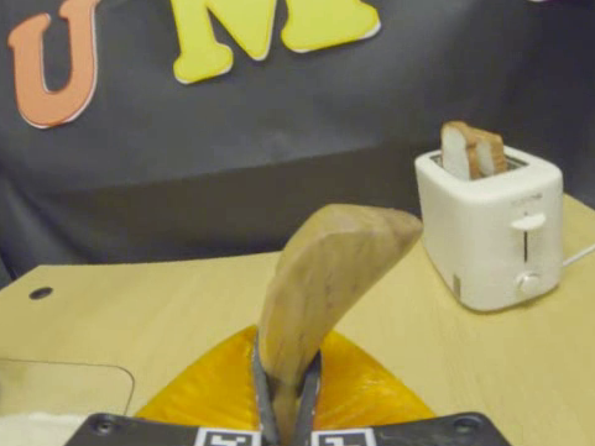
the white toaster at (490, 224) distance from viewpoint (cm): 37.4
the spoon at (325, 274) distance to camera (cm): 10.0
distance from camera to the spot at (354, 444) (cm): 7.4
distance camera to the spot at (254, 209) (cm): 69.9
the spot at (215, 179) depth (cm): 68.2
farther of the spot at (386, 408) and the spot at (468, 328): spot at (468, 328)
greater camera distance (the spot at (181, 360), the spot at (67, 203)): spot at (67, 203)
